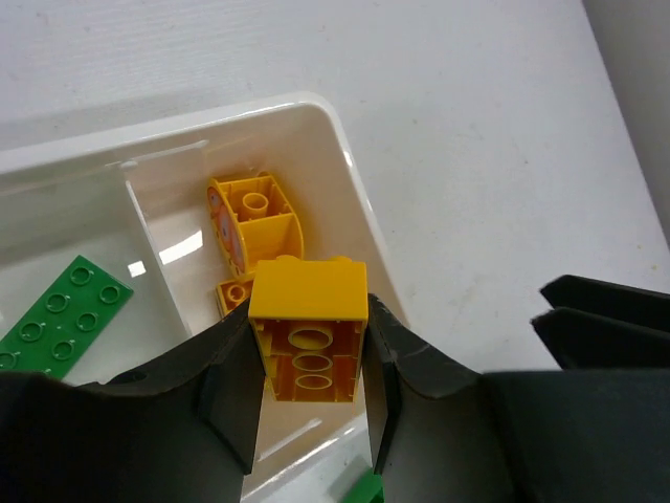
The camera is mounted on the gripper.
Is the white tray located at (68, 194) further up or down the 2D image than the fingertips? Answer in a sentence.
The white tray located at (68, 194) is further up in the 2D image.
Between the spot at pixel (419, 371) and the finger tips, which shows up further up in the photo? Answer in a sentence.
In the photo, the finger tips appear further up.
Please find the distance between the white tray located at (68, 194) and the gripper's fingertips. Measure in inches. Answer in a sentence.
I estimate 4.4 inches.
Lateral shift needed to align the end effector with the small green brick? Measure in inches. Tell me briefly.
Maybe 5.0 inches to the left.
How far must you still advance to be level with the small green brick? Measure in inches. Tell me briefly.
Around 0.4 inches to go.
